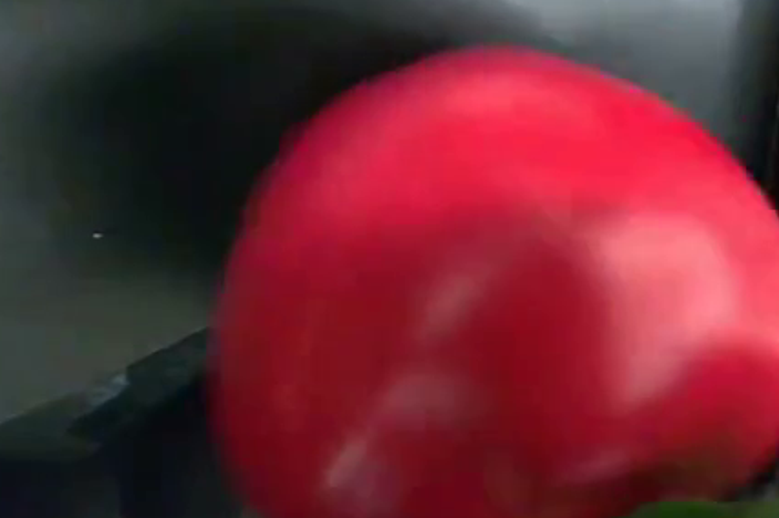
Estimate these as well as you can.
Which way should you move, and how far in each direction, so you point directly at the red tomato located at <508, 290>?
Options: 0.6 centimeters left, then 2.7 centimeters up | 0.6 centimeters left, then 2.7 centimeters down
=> 0.6 centimeters left, then 2.7 centimeters up
